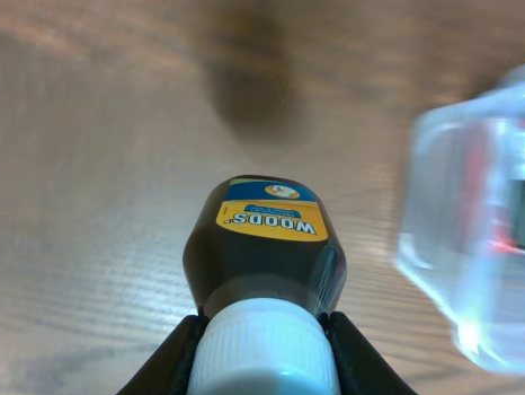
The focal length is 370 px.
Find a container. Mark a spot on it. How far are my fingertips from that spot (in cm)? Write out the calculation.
Where the fingertips would meet: pixel (252, 333), depth ≈ 9.5 cm
Container: pixel (506, 227), depth ≈ 21.0 cm
Ahead = object depth − fingertip depth = 21.0 − 9.5 = 11.5 cm
Right of the fingertips ≈ 14.6 cm
Down from the fingertips ≈ -2.0 cm
Total distance = √(ahead² + right² + down²) = √(11.5² + 14.6² + (-2.0)²) = 18.7 cm
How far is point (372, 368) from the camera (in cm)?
6.4
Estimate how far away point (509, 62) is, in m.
0.243
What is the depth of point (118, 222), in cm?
24.0
